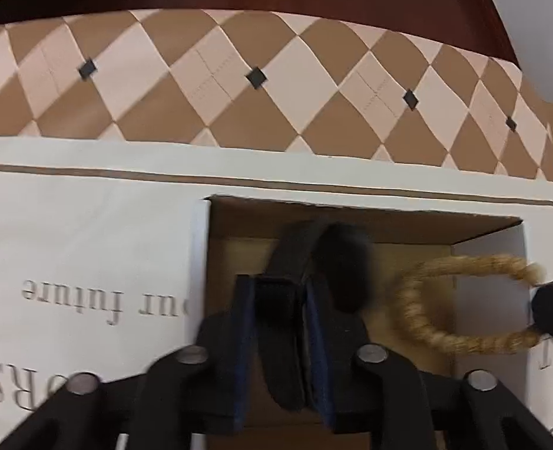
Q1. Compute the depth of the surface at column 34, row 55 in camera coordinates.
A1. 20.2 centimeters

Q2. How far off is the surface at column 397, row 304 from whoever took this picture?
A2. 22.2 centimeters

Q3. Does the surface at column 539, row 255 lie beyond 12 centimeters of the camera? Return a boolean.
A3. True

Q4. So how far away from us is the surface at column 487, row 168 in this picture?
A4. 26.3 centimeters

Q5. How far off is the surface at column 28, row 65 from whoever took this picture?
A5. 20.0 centimeters

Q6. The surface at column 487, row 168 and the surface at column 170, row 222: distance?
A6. 24.9 centimeters

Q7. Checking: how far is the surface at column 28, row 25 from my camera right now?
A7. 20.4 centimeters

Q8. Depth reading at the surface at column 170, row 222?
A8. 20.5 centimeters

